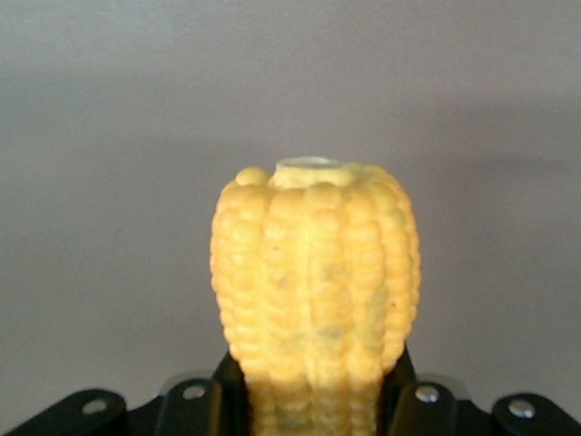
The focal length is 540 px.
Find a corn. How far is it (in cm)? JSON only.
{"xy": [312, 244], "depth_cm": 10.9}
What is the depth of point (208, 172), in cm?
25.1
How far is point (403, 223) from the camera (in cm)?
11.5
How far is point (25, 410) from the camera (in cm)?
28.2
